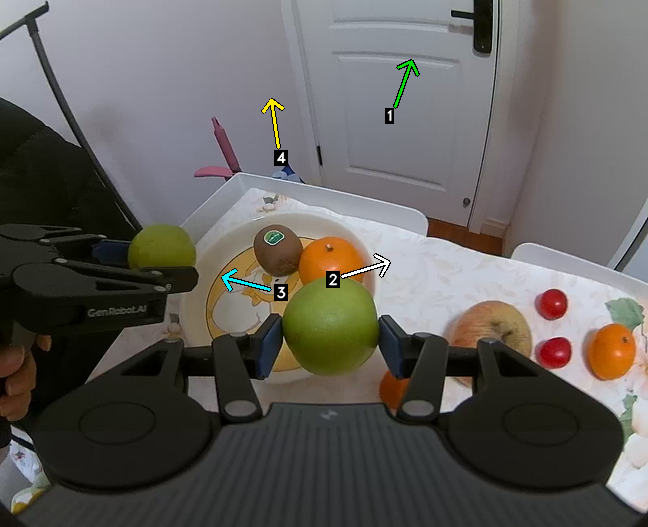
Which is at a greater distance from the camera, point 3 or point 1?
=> point 1
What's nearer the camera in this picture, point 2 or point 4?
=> point 2
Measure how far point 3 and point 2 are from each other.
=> 7.2 inches
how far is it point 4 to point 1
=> 22.2 inches
